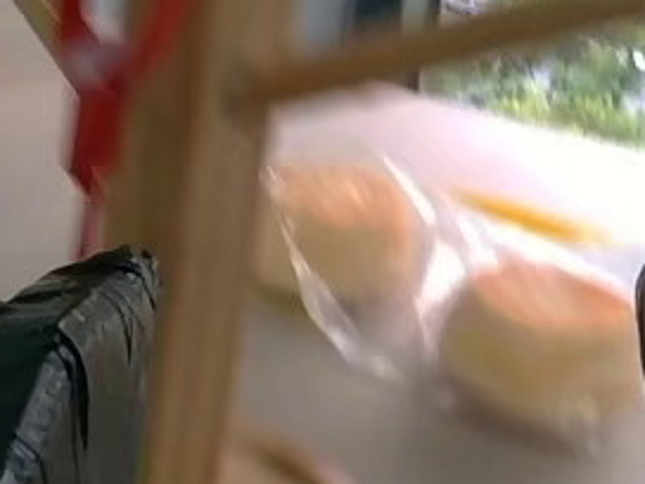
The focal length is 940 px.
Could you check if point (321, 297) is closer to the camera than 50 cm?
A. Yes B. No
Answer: A. Yes
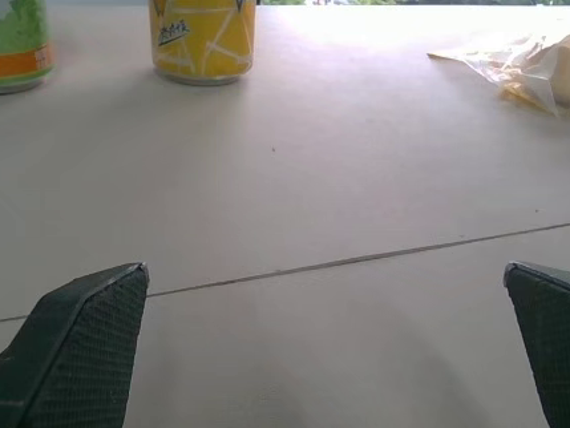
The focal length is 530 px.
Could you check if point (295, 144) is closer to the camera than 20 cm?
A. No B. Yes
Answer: A. No
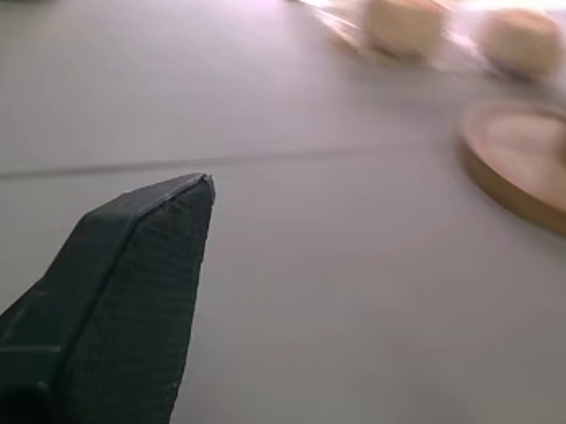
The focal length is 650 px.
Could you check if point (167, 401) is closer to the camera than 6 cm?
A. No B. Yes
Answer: A. No
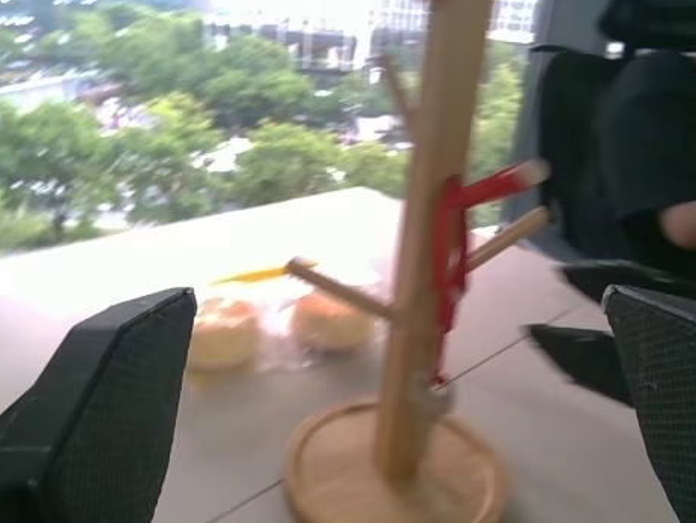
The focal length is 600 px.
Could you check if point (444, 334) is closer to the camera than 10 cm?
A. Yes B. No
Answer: B. No
